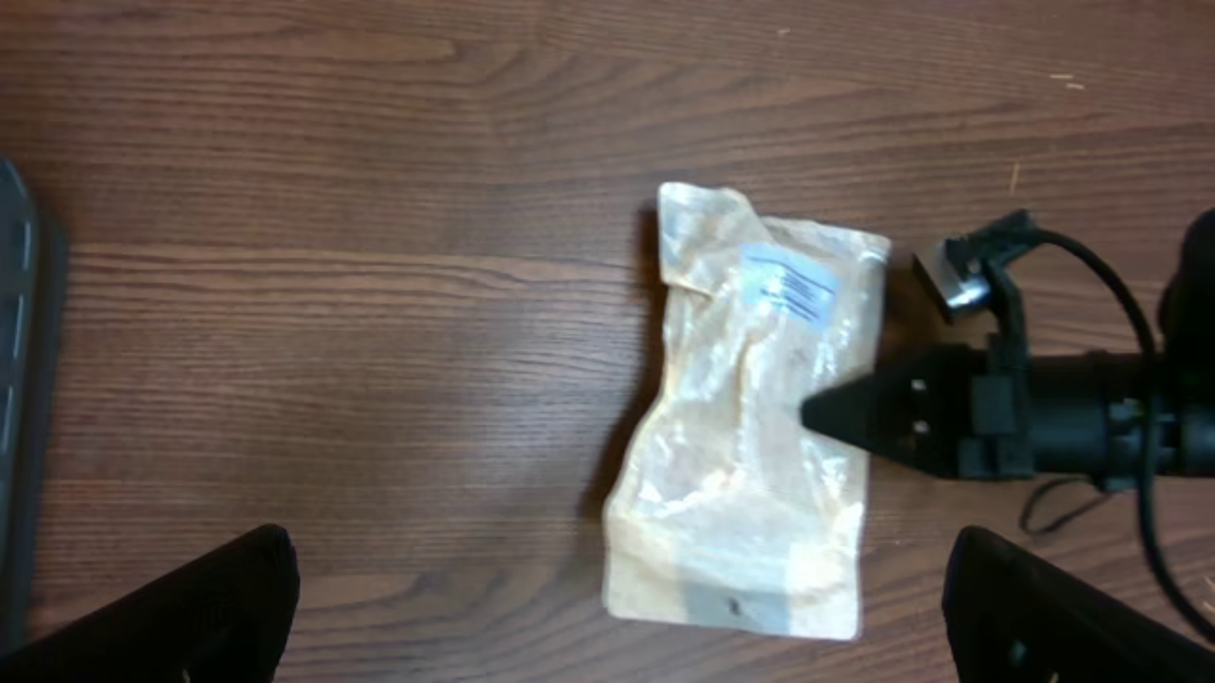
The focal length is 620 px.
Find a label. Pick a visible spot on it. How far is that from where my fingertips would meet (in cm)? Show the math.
Where the fingertips would meet: at (604, 561), depth ~ 9.5 cm
Label: at (790, 285), depth ~ 32.0 cm
Forward = object depth - fingertip depth = 32.0 - 9.5 = 22.5 cm
Right of the fingertips ~ 9.4 cm
Down from the fingertips ~ -6.4 cm
Straight-line distance = sqrt(forward**2 + right**2 + down**2) = sqrt(22.5**2 + 9.4**2 + (-6.4)**2) = 25.2 cm
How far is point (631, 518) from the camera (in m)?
0.290
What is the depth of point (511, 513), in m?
0.318
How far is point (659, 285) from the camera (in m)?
0.347
